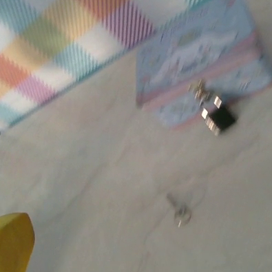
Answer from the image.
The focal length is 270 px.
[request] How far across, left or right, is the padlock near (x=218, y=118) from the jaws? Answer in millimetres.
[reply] right 69
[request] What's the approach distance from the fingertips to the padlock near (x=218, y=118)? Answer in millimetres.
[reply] 242
